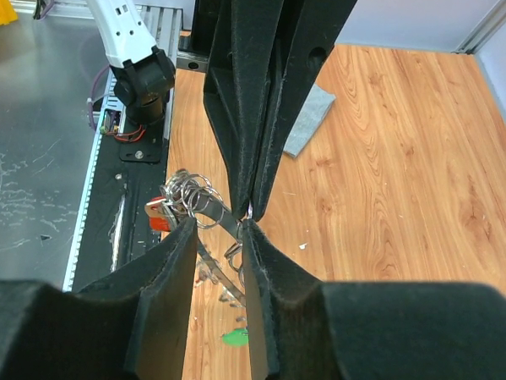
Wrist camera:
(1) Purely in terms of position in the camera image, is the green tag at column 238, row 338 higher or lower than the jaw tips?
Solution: lower
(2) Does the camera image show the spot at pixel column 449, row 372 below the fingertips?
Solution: yes
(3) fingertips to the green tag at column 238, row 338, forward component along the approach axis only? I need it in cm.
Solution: about 5.1 centimeters
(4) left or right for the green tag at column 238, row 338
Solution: right
